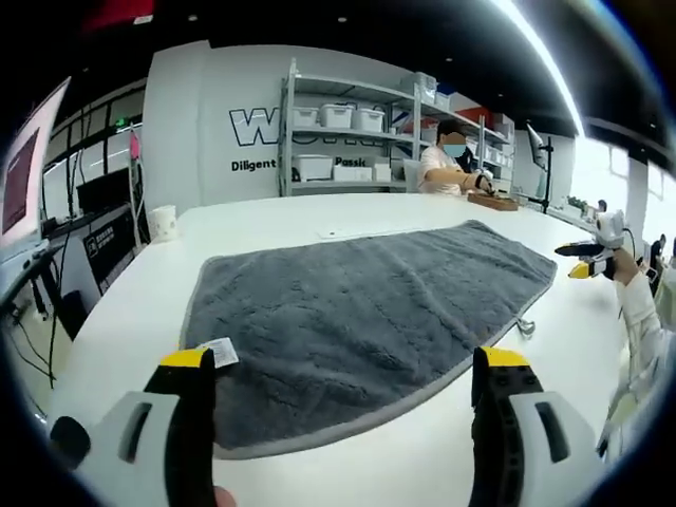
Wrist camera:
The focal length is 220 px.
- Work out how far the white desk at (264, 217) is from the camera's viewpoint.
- 65.0 cm
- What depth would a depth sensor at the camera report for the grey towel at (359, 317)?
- 23.6 cm
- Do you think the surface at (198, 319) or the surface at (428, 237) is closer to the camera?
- the surface at (198, 319)
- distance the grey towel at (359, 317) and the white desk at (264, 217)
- 52.0 cm
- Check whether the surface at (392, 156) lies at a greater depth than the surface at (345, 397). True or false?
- true
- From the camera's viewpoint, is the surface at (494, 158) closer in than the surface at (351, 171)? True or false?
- false
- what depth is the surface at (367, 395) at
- 14.4 cm
